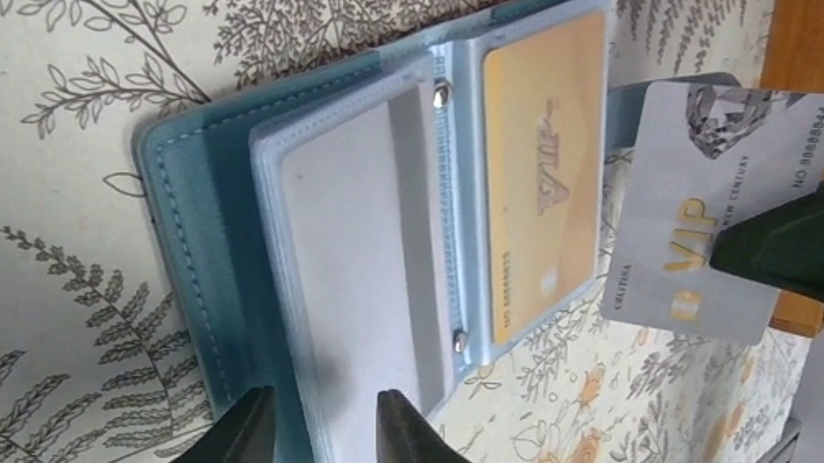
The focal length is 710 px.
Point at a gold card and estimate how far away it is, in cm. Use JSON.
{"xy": [544, 73], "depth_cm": 18.6}
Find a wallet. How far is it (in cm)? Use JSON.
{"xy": [375, 189], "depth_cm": 14.8}
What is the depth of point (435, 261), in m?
0.17
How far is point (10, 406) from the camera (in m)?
0.12
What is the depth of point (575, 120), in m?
0.20
